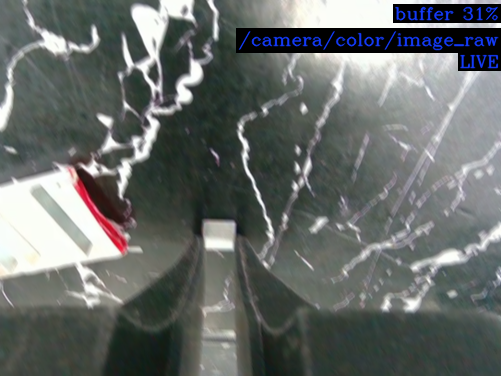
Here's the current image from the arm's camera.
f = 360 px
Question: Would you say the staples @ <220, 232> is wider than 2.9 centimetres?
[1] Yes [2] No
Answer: 2

